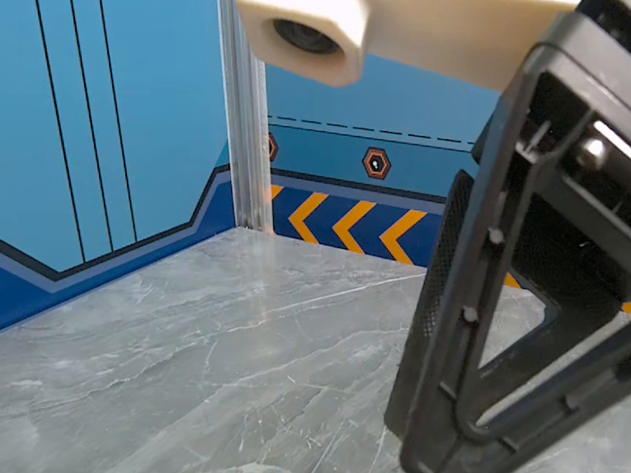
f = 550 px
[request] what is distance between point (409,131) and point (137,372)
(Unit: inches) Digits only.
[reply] 17
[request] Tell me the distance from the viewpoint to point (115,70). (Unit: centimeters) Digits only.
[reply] 74
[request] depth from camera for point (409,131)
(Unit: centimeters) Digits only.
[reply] 76
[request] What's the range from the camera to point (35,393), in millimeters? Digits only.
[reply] 535
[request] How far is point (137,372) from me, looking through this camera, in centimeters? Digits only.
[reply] 55
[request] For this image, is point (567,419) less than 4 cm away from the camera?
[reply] No
